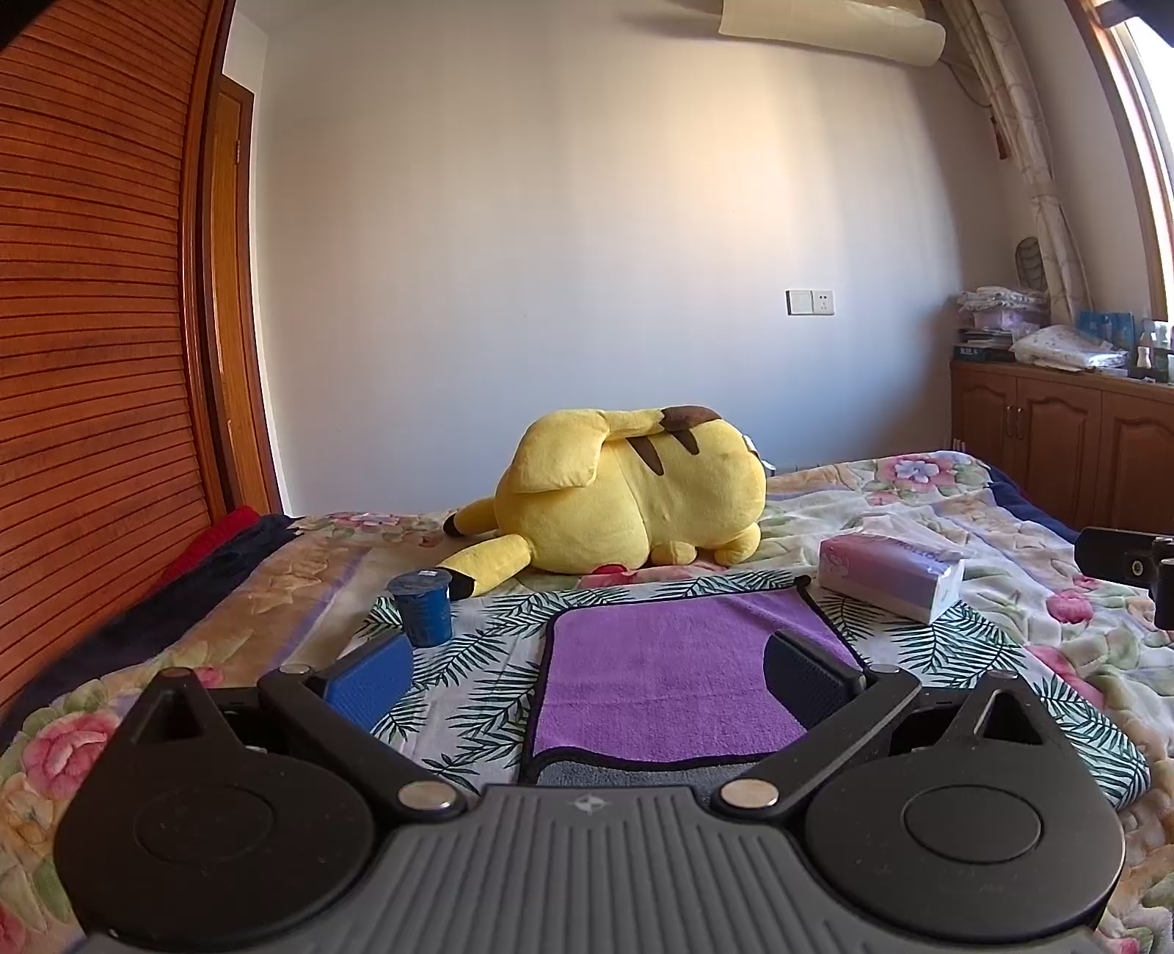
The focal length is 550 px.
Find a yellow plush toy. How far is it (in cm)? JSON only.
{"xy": [596, 488], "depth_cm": 72.6}
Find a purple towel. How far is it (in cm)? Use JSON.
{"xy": [654, 680], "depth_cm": 45.0}
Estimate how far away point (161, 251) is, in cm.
61.0
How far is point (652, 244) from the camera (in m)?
1.596
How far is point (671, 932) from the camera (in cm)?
4.0
